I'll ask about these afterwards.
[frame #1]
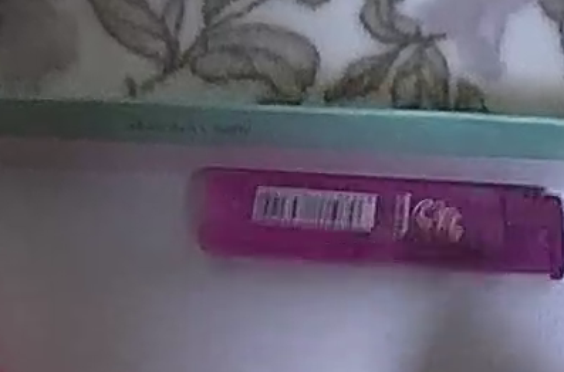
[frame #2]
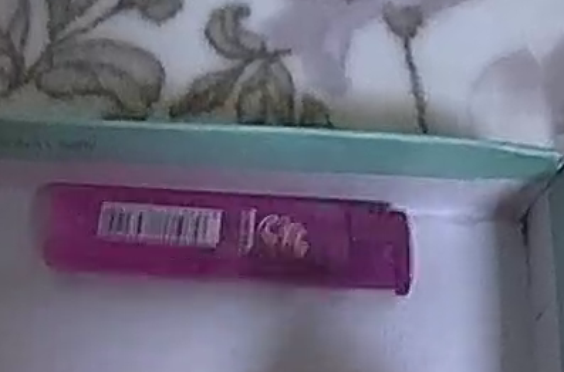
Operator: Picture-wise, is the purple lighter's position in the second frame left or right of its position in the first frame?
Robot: left
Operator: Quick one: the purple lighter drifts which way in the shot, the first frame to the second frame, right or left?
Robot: left
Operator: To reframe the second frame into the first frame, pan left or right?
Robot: left
